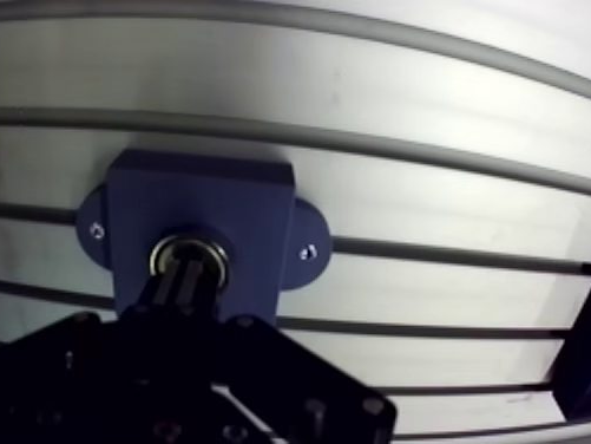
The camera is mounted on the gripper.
more remote of the spot at 176,424 and the spot at 269,252: spot at 269,252
the bearing at 185,245 camera distance (centimeters): 17.4
the spot at 52,61 z distance from camera (centimeters): 16.6
camera depth of the spot at 328,138 (centimeters): 19.5
